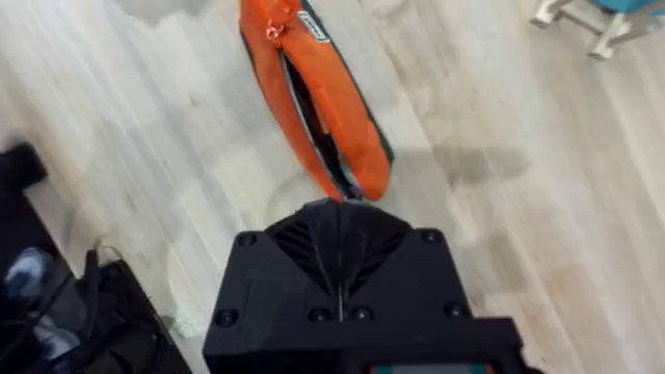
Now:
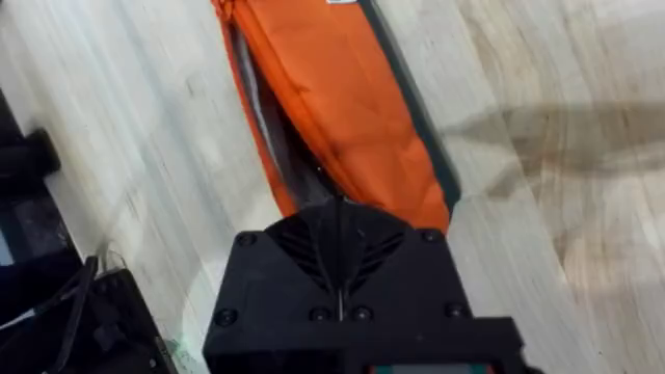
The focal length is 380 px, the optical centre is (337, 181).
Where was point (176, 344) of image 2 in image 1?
[173, 317]
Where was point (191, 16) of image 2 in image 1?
[194, 47]
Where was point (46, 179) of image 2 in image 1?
[27, 190]
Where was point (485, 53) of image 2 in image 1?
[402, 73]
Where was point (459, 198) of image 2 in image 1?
[394, 160]
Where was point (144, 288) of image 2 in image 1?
[141, 273]
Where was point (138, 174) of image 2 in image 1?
[138, 172]
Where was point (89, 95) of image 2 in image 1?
[86, 109]
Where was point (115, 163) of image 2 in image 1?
[113, 166]
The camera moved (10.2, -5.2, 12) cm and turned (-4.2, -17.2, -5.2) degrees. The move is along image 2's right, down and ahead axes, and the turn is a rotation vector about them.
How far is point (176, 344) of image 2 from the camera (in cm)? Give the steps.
In image 1: (173, 317)
Lens distortion: small
Without the rotation = (173, 317) rotated by (4.2, 17.2, 5.2) degrees = (289, 268)
Parallax in x = 289 - 176 = 113 px
Pixels from centre = 289 - 337 = -48 px
Depth = (focal length * move right - pixels from centre * move ahead) / parallax = (380 * 10.2 - (-48) * 12) / 113 = (3876 - (-576)) / 113 = 4452 / 113 = 39.4 cm
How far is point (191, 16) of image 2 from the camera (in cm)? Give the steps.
In image 1: (194, 47)
Lens distortion: small
Without the rotation = (194, 47) rotated by (4.2, 17.2, 5.2) degrees = (325, 17)
Parallax in x = 325 - 191 = 134 px
Pixels from centre = 325 - 337 = -12 px
Depth = (focal length * move right - pixels from centre * move ahead) / parallax = (380 * 10.2 - (-12) * 12) / 134 = (3876 - (-144)) / 134 = 4020 / 134 = 30.0 cm
